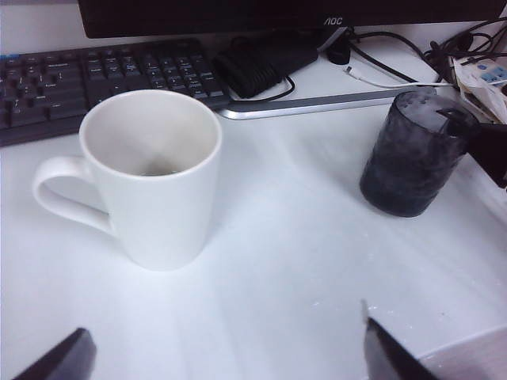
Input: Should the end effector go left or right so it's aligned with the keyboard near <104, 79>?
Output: Left.
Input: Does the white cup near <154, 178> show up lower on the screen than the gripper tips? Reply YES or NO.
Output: NO.
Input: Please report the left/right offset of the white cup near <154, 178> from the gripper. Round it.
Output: Left: 5 centimeters.
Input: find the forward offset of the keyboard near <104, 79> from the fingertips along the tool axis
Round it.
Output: 34 centimeters.
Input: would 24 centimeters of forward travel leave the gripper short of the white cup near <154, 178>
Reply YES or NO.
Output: NO.
